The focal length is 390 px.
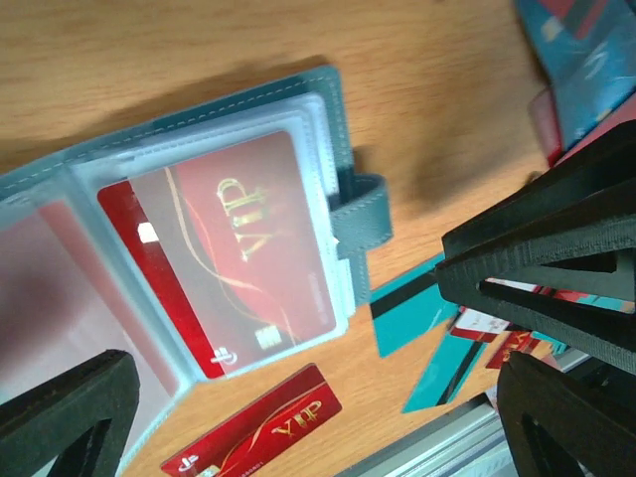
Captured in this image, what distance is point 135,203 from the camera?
102 millimetres

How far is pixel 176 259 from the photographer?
11.5 centimetres

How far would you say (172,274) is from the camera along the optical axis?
11.7 centimetres

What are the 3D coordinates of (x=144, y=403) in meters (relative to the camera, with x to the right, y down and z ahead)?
(-0.058, 0.057, 0.131)

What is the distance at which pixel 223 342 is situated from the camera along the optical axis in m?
0.139

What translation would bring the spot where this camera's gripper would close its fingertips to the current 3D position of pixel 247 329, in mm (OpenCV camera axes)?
(-25, 0, 44)

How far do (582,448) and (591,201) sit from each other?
0.073 meters

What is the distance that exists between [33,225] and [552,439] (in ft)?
0.419

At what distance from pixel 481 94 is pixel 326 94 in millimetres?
74

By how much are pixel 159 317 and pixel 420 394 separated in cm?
19.7

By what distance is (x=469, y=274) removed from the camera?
13.4 centimetres

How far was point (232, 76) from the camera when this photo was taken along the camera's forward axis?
0.363 feet

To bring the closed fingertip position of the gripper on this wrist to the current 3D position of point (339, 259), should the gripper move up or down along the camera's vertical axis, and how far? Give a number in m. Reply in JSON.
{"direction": "up", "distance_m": 0.025}

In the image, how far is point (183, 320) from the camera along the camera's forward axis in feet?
0.421

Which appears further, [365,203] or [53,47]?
[365,203]

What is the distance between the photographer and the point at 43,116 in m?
0.095

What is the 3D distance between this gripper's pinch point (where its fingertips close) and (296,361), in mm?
93

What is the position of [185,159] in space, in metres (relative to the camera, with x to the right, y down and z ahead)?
(-0.034, -0.020, 0.101)

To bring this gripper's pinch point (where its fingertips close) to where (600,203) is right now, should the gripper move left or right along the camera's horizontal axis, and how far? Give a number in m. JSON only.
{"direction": "right", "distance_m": 0.079}

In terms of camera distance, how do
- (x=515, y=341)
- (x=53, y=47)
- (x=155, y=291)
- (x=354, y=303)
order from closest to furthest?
(x=53, y=47), (x=155, y=291), (x=354, y=303), (x=515, y=341)

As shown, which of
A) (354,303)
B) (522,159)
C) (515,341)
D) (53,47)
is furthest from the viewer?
(515,341)

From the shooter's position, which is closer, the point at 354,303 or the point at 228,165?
the point at 228,165

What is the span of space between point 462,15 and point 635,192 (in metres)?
0.080

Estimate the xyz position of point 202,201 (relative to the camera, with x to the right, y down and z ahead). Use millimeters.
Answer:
(-31, -10, 108)

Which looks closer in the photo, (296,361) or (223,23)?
(223,23)

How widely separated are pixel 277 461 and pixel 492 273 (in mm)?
168

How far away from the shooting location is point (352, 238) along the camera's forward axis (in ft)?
0.455
